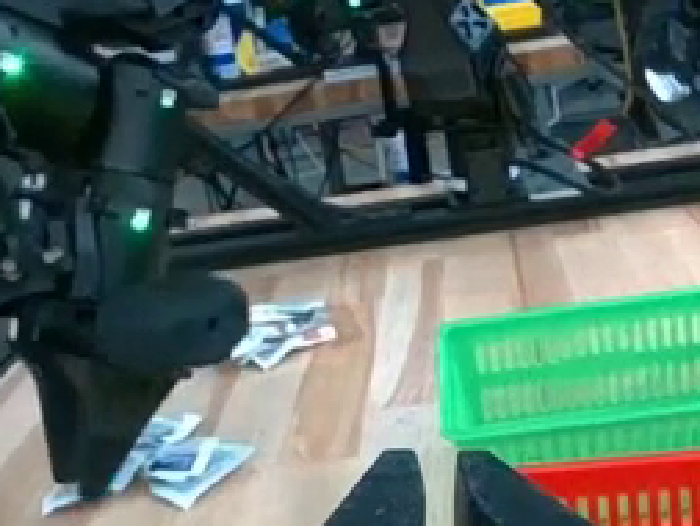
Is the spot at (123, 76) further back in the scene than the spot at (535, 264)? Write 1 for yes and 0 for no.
0
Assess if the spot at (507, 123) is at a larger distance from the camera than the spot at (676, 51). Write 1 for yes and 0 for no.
0
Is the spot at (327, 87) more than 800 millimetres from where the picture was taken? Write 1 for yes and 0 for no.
1
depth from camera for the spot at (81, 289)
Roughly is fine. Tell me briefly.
I'd say 400 millimetres.
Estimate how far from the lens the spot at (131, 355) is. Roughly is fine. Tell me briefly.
About 404 millimetres from the camera.
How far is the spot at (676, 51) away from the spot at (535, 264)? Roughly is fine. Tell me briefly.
I'd say 3666 millimetres.
